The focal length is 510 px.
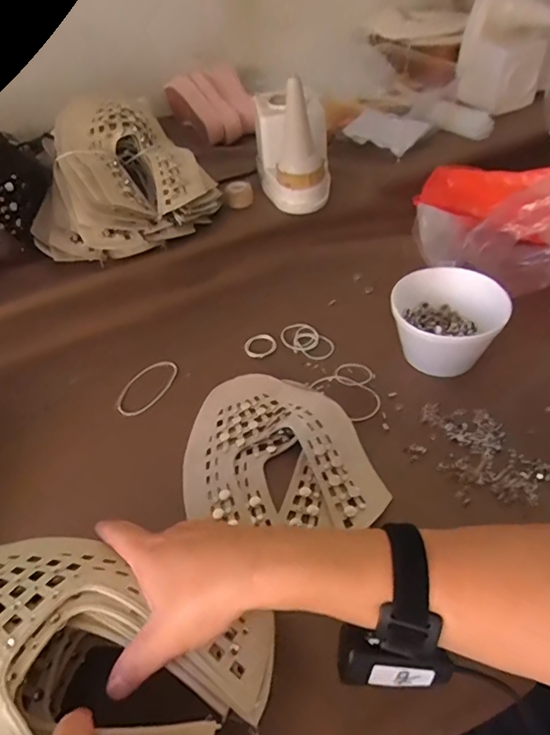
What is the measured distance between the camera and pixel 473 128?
0.94 meters

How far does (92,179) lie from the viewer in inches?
26.08

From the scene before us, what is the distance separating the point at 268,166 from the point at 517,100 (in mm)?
595

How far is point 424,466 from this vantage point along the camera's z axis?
528mm

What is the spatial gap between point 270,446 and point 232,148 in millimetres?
626

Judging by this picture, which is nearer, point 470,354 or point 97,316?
point 470,354

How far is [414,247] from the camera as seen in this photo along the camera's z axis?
0.80m

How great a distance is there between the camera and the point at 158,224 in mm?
703

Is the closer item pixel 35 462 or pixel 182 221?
pixel 35 462

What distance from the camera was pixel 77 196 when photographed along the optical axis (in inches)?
26.20

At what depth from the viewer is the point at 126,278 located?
71.0cm

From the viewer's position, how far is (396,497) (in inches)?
19.83

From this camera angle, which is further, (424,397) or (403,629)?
(424,397)

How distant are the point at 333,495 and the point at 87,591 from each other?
0.24 meters

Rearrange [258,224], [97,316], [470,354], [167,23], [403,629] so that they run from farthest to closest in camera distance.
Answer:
[167,23] > [258,224] > [97,316] > [470,354] > [403,629]

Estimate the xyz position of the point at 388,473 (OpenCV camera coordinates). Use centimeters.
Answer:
(11.7, 10.8, 52.1)

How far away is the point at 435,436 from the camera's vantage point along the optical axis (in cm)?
55.0

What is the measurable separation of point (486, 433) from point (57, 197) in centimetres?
61.7

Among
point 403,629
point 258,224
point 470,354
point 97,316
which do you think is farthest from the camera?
point 258,224

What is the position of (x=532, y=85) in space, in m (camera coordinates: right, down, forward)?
(0.484, -0.529, 0.954)

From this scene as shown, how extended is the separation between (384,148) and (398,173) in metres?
0.05

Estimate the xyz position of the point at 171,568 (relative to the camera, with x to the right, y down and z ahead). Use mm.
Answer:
(-67, 131, 332)

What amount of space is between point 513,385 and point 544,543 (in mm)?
304
